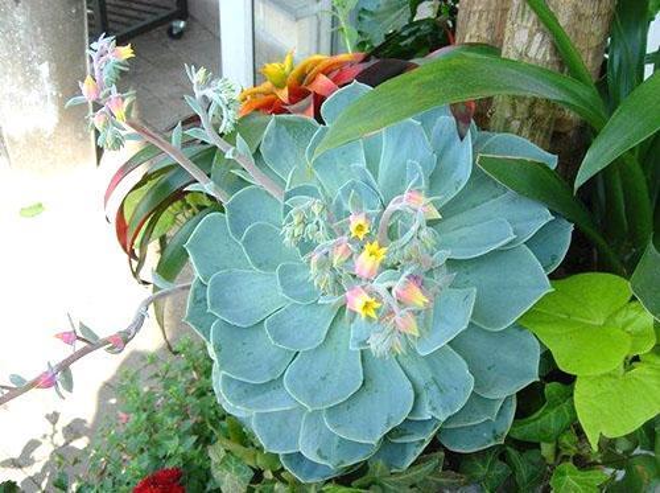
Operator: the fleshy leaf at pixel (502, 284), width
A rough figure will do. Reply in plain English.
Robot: My estimate is 8 centimetres.
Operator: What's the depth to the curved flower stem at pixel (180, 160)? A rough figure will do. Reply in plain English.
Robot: Approximately 109 centimetres.
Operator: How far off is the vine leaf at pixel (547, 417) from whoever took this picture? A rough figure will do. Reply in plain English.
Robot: Approximately 112 centimetres.
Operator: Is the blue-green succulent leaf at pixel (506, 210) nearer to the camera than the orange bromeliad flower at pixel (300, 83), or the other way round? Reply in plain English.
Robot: The blue-green succulent leaf is closer.
